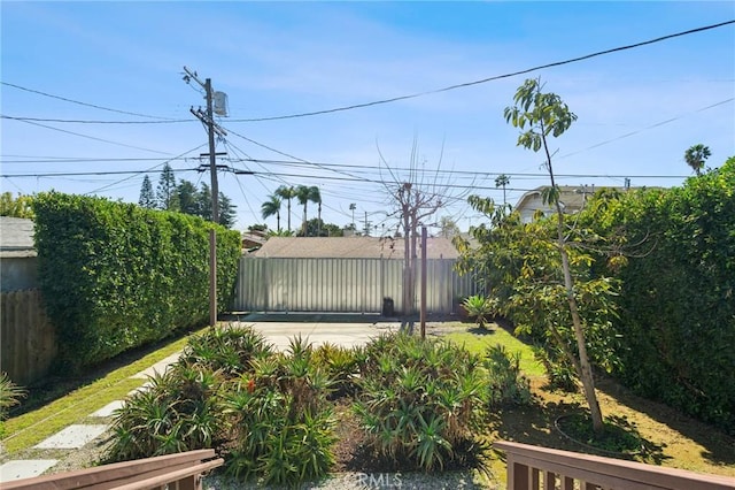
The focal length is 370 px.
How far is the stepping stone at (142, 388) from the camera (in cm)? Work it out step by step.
Endpoints: (128, 396), (152, 381)
Physical size ≈ 40.6 cm
Size in pixels = √((152 - 128)² + (396 - 381)²) = 28 px
Distance = focal length × physical size / size in pixels = 370 × 40.6 / 28 = 536.5 cm
